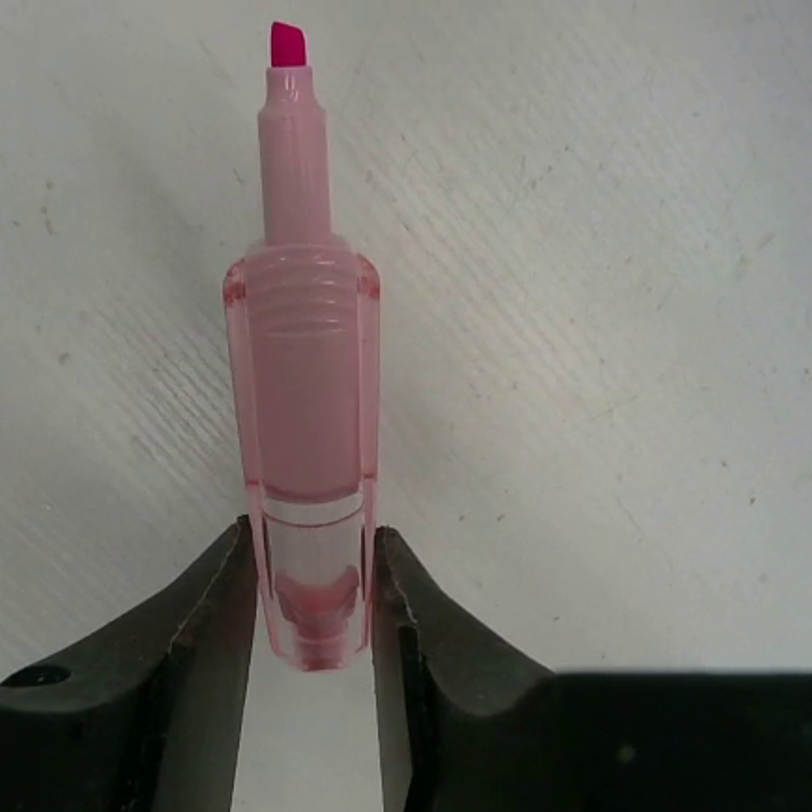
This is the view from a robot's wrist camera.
Project the fingertip-to-pink marker at [302, 298] vector onto the approach axis: how long is it?
1.1 centimetres.
Within 3 centimetres, is the end effector aimed at the pink marker at [302, 298]?
(A) Yes (B) No
(B)
